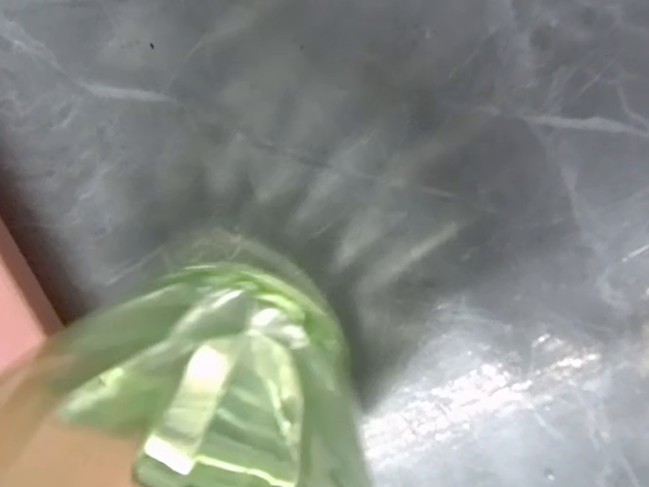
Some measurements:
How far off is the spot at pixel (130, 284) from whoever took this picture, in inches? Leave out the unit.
6.3
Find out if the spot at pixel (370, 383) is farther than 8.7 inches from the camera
No
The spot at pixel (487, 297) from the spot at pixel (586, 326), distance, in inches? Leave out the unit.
0.9
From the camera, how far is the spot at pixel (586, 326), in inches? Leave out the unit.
5.3
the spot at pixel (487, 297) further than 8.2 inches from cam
No
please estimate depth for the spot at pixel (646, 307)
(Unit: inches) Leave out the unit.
5.1
